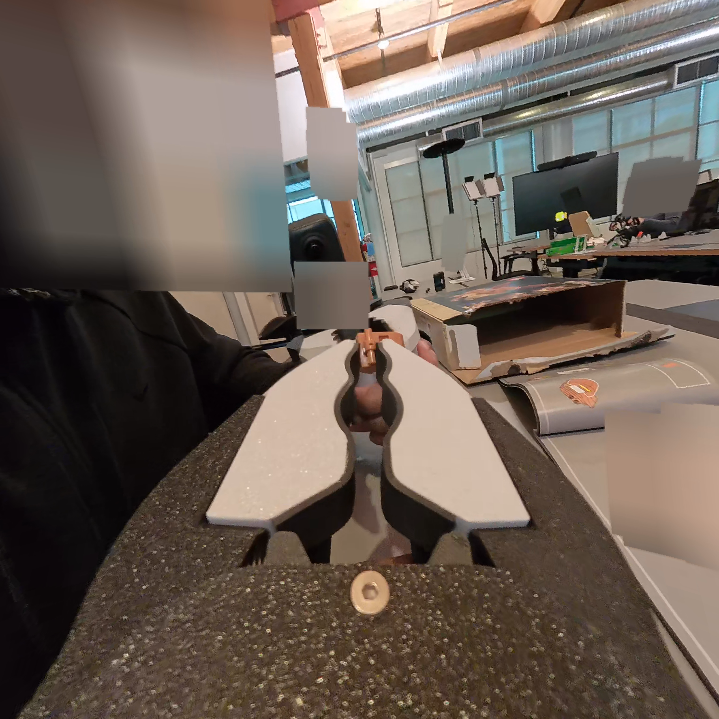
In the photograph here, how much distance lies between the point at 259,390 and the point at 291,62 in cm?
449.4

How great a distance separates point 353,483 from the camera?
7.3 centimetres

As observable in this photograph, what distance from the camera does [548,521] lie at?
0.06 m

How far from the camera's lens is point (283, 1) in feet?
8.50

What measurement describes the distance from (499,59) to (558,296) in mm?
4885

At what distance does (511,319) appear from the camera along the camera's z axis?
25.85 inches

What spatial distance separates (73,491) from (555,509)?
263 mm

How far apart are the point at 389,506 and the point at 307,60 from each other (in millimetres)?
3599

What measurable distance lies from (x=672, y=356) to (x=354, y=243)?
3221mm

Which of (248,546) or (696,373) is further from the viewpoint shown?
(696,373)

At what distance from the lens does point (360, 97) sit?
409.0cm

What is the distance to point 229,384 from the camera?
1.348ft

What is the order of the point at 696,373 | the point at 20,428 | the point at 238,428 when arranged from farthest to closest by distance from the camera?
the point at 696,373 → the point at 20,428 → the point at 238,428

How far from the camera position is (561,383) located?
272 millimetres

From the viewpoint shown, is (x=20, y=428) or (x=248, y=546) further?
(x=20, y=428)

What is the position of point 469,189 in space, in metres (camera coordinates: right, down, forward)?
(1.549, -2.341, 4.529)

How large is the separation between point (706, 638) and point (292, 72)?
4.73 meters

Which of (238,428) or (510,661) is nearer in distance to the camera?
(510,661)

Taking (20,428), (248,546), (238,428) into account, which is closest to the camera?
(248,546)

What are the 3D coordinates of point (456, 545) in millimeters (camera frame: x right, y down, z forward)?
(18, 34, 58)

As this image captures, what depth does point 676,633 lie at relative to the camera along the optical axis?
12.5 cm

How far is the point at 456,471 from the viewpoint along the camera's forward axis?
7.2 centimetres

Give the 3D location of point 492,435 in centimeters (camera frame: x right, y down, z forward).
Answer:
(3.4, 2.0, 8.2)
